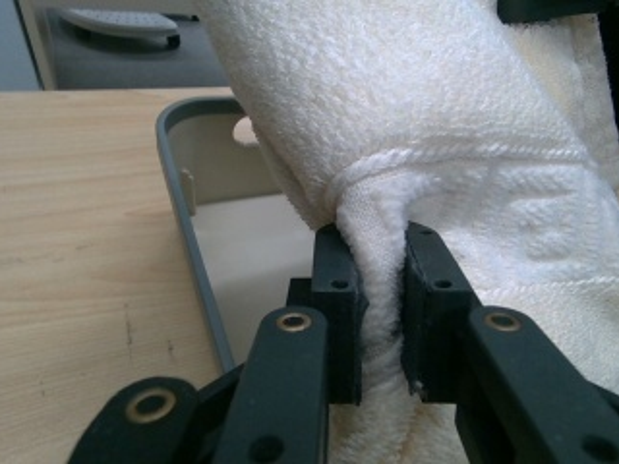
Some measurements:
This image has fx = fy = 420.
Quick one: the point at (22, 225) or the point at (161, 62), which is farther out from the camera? the point at (161, 62)
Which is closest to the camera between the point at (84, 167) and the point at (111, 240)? the point at (111, 240)
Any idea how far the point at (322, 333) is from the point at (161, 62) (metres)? roughly 1.818 m
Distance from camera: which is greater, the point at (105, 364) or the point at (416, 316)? the point at (105, 364)
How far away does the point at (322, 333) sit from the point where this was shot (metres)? roughly 0.067 m
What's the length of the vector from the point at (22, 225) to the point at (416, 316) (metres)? roughly 0.306 m
